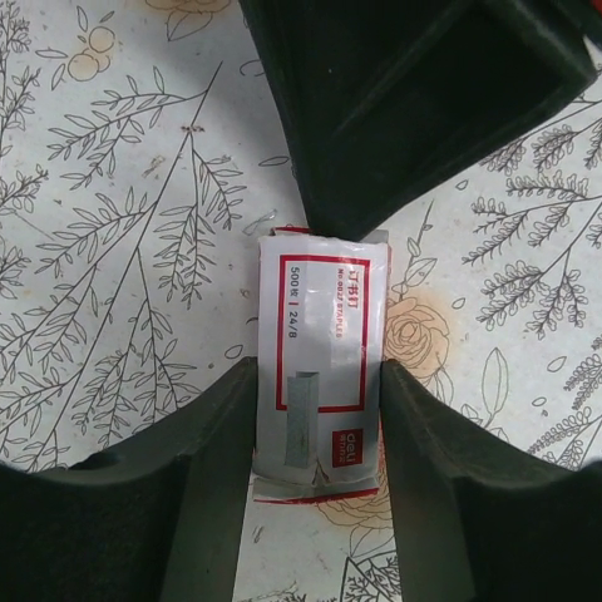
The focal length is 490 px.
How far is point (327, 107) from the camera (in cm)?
10.7
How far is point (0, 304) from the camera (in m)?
0.150
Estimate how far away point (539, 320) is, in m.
0.154
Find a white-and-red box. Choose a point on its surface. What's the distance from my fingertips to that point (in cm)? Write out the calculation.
Where the fingertips would meet: at (317, 368), depth ≈ 14.9 cm
White-and-red box: at (322, 285), depth ≈ 13.3 cm
Forward = object depth - fingertip depth = 13.3 - 14.9 = -1.6 cm
Right of the fingertips ≈ 0.2 cm
Down from the fingertips ≈ -2.5 cm
Straight-line distance = sqrt(forward^2 + right^2 + down^2) = sqrt((-1.6)^2 + 0.2^2 + (-2.5)^2) = 3.0 cm
